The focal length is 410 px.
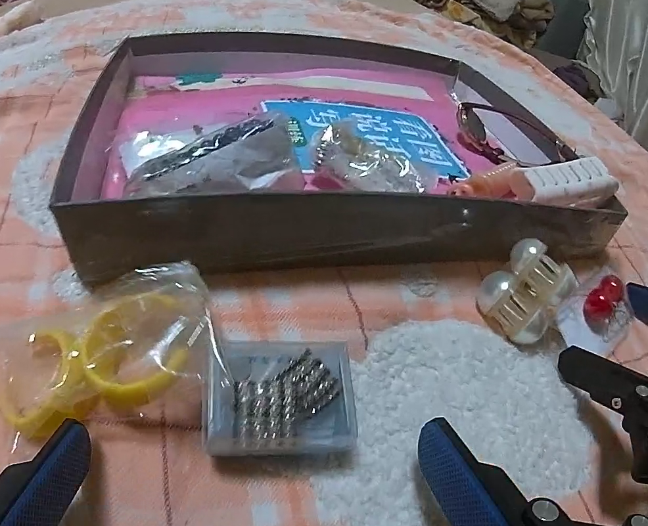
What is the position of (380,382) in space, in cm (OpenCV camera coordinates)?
(2.1, 4.2, 14.0)

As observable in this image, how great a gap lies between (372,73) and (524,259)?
0.787 feet

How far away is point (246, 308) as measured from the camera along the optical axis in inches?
5.69

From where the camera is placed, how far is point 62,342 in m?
0.111

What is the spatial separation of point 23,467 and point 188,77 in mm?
297

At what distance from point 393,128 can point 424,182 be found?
9.2 cm

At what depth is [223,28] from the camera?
420 millimetres

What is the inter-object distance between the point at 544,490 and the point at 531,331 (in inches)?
2.72

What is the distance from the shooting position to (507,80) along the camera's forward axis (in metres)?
0.494

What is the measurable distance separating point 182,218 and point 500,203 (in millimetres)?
128

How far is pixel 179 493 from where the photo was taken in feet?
0.321

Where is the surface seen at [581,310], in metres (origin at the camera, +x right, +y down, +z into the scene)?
(0.137, 0.019, 0.181)

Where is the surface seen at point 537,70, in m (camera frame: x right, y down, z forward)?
(0.395, -0.351, 0.597)

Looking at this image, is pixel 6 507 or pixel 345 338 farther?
pixel 345 338

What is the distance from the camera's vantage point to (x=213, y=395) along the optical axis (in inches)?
3.99

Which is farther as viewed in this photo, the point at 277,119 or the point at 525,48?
the point at 525,48

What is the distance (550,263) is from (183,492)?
167 mm

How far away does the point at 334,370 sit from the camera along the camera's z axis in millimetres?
121

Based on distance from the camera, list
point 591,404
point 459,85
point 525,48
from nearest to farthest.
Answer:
point 591,404 → point 459,85 → point 525,48

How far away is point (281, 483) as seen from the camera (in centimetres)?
10.8

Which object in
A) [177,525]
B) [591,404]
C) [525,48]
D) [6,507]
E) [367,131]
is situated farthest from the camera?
[525,48]

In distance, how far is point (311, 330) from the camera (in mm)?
145

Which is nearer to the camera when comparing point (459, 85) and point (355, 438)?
point (355, 438)
